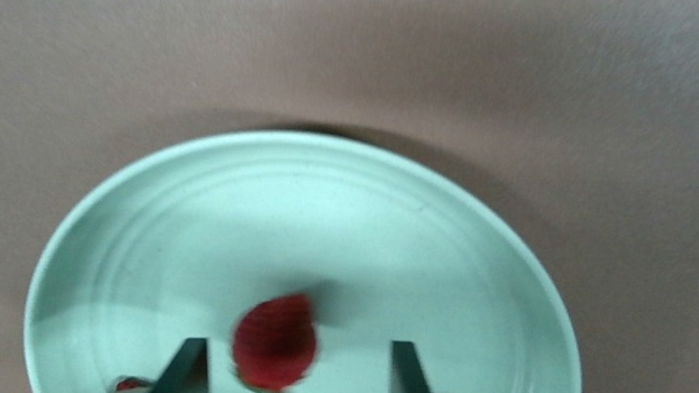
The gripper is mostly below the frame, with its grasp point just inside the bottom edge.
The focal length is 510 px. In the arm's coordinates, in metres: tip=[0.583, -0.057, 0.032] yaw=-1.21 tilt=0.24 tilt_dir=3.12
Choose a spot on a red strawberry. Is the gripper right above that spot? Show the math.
Red strawberry: at (275, 342)
Where the gripper would land: (302, 367)
Gap right in the image: about -0.009 m
Gap up in the image: about 0.009 m
Image right, in the arm's axes = (cos(yaw), sin(yaw)) = (cos(-1.21), sin(-1.21)) = (0.353, -0.936)
Image up, in the arm's axes = (-sin(yaw), cos(yaw)) = (0.936, 0.353)
Move = gap right * image right + gap up * image up = -0.009 * (0.353, -0.936) + 0.009 * (0.936, 0.353) = (0.005, 0.012) m
Goal = tip + move = (0.583, -0.057) + (0.005, 0.012) = (0.588, -0.045) m
Distance to move = sqrt(0.005^2 + 0.012^2) = 0.013 m
Lined up (within 0.02 m)? 0.013 < 0.02, so yes
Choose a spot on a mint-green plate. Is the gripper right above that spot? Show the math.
Mint-green plate: at (211, 226)
Where the gripper would land: (302, 367)
Gap right in the image: about -0.034 m
Gap up in the image: about 0.042 m
Image right, in the arm's axes = (cos(yaw), sin(yaw)) = (cos(-1.21), sin(-1.21)) = (0.353, -0.936)
Image up, in the arm's axes = (-sin(yaw), cos(yaw)) = (0.936, 0.353)
Move = gap right * image right + gap up * image up = -0.034 * (0.353, -0.936) + 0.042 * (0.936, 0.353) = (0.027, 0.047) m
Goal = tip + move = (0.583, -0.057) + (0.027, 0.047) = (0.610, -0.010) m
Distance to move = sqrt(0.027^2 + 0.047^2) = 0.054 m
Lined up (within 0.02 m)? 0.054 >= 0.02, so no
